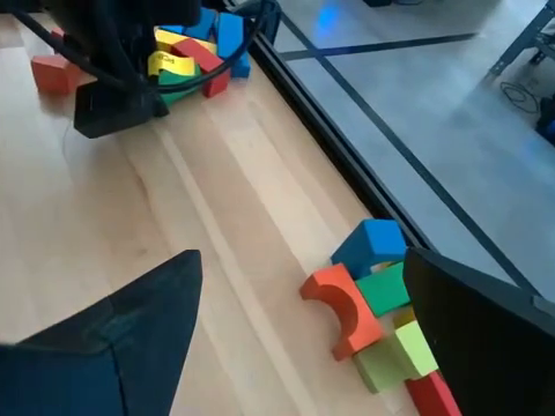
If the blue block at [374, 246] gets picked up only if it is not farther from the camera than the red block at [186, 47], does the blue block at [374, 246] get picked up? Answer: yes
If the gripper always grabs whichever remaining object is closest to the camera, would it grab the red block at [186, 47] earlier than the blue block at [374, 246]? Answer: no
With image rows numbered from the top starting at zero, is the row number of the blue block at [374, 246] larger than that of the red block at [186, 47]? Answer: yes
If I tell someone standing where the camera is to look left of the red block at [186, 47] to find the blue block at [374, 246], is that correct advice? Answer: no
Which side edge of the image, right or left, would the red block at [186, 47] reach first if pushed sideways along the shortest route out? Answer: left
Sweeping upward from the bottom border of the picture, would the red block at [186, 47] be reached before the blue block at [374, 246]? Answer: no
